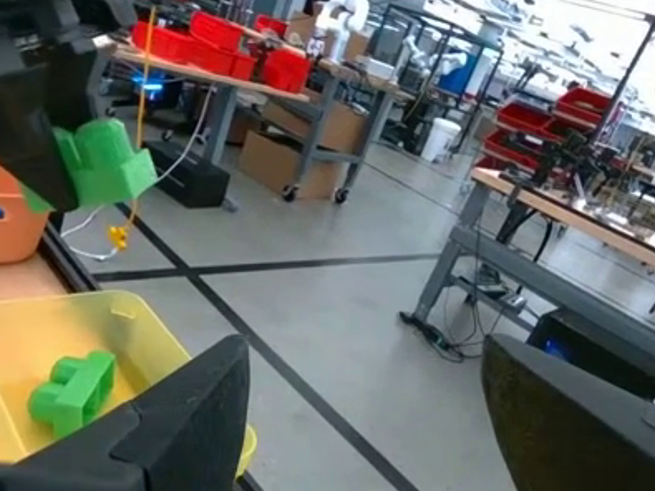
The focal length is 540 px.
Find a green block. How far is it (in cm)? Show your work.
Position in the image: (65, 403)
Edges: (48, 423), (106, 352)
Size in the image = √((106 − 48)² + (423 − 352)²) = 92 px
Physical size ≈ 6.2 cm
Depth = focal length × physical size ÷ size in the image = 540 × 6.2 ÷ 92 = 36.4 cm
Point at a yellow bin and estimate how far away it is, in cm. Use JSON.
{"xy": [20, 334], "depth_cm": 37.3}
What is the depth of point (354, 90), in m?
3.81
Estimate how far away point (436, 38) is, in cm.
459.9
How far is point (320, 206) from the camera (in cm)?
386.3
